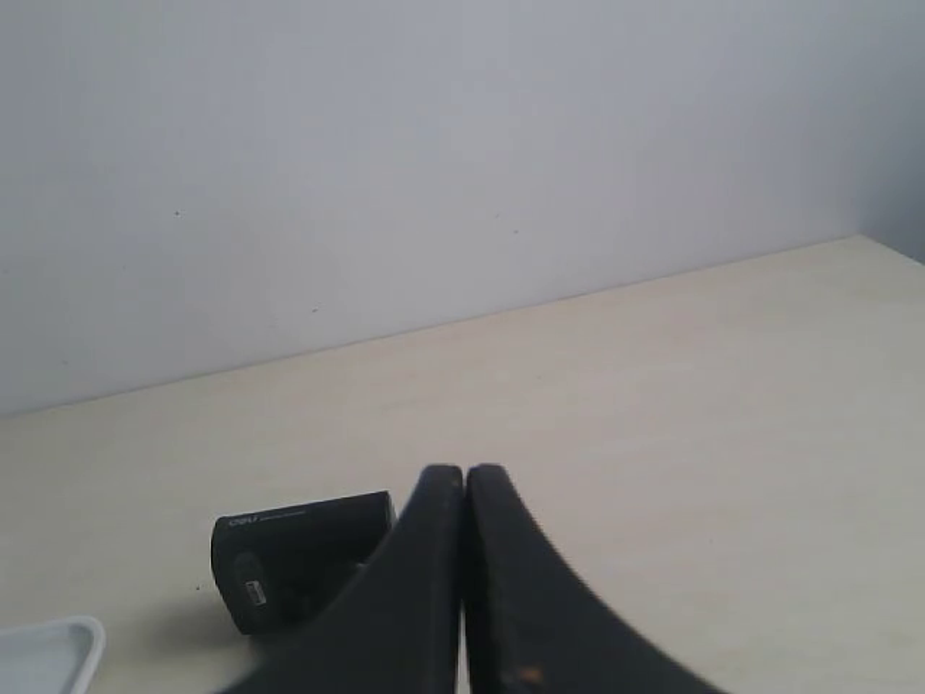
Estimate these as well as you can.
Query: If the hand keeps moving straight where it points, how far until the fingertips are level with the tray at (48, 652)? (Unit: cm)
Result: 21.6 centimeters
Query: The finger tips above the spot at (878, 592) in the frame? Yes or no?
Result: yes
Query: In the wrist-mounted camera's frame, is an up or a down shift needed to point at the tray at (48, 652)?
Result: down
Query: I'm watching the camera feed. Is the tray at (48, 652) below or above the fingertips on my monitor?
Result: below
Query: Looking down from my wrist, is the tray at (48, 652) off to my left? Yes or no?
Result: yes
